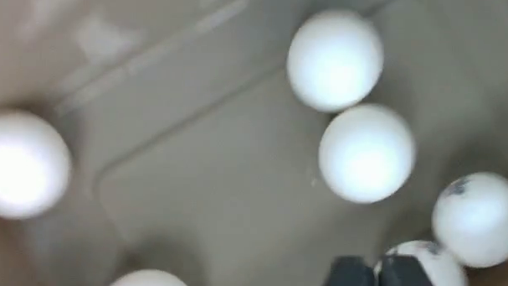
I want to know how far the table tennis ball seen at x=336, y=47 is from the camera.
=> approximately 12.3in
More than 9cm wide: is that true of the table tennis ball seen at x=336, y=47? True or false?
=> false
